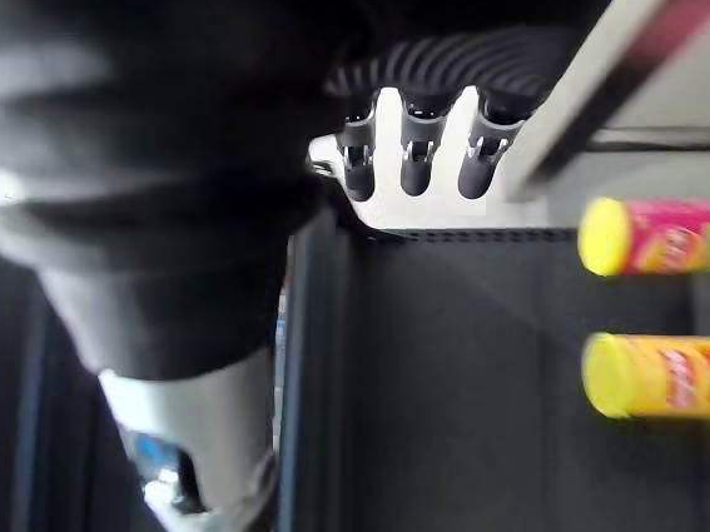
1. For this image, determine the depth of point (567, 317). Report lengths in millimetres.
479mm
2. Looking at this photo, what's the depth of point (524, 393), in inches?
18.2in
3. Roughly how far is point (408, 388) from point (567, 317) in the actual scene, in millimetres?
221mm
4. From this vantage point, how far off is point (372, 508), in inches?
17.5in
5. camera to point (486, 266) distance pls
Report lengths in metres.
0.496m
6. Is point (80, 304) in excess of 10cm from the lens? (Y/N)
N
